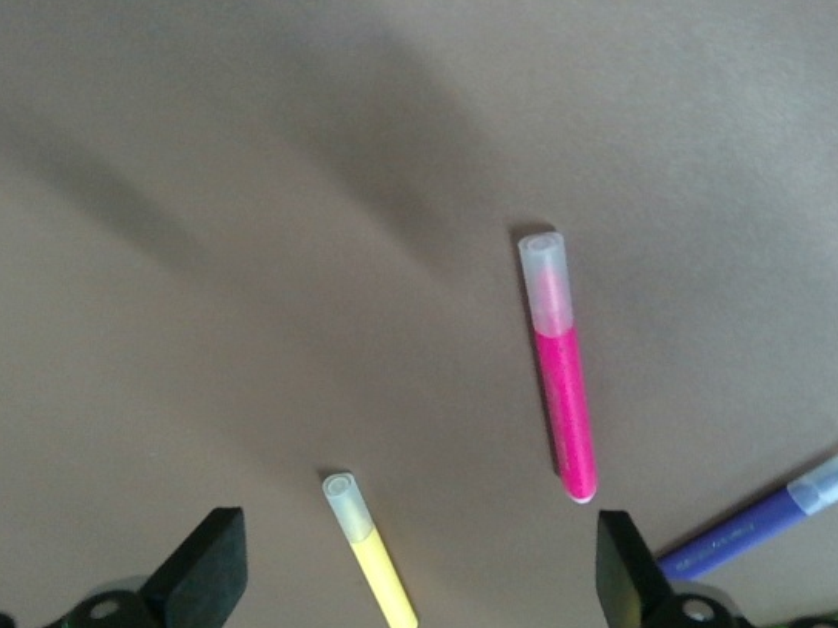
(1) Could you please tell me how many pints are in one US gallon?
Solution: There are 8 pints in one US gallon.
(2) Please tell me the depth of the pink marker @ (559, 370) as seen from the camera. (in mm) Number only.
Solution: 228
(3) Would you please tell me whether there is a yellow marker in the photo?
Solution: Yes, there is a yellow marker in the photo.
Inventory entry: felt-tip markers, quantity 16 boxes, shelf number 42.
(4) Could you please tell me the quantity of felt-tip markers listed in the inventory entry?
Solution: The listed quantity is 16 boxes.
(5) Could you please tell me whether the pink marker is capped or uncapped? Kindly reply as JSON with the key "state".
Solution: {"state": "capped"}
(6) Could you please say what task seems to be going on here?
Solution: A gripper appears to be getting ready to pick up markers from a plain surface.
